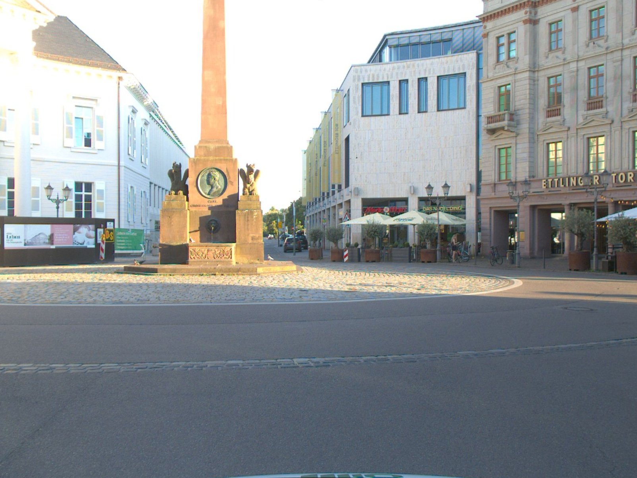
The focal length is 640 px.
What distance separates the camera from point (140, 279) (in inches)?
767

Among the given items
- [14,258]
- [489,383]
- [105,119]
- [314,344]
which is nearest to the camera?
[489,383]

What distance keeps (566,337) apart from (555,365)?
240cm

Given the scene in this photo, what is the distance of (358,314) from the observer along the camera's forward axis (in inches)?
464

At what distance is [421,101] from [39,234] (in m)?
28.1

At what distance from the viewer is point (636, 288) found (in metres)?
18.1

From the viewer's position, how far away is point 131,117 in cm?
5099

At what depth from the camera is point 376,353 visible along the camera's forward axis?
27.5ft

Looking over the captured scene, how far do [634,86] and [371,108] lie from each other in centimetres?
1928

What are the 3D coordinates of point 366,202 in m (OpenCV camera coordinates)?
(4.14, -3.03, 55.65)

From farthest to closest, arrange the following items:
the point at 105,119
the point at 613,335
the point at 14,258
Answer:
the point at 105,119 > the point at 14,258 > the point at 613,335

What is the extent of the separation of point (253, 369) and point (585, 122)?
36947 mm

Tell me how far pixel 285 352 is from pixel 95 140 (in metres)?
43.0

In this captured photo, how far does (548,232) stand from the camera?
139 ft

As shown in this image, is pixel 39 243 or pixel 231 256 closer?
pixel 231 256

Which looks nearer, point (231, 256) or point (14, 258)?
point (231, 256)

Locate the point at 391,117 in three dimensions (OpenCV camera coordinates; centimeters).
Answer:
(560, -886, 4912)

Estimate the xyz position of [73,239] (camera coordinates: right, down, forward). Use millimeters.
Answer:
(-13939, 24, 36487)

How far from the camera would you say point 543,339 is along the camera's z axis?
967 cm

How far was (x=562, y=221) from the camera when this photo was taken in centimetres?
3088

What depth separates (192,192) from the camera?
23.0 m

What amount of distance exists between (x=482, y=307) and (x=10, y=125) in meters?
39.7

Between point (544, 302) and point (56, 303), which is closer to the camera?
point (56, 303)
